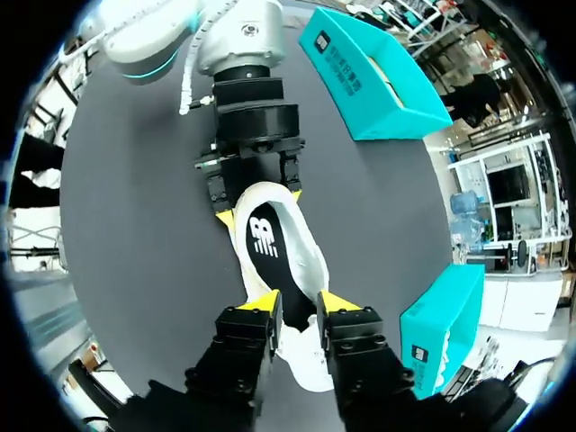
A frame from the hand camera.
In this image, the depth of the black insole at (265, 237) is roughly 24.5 cm.
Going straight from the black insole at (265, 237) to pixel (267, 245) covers 1.1 cm.
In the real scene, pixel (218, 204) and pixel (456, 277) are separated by 60.6 cm, point to point.
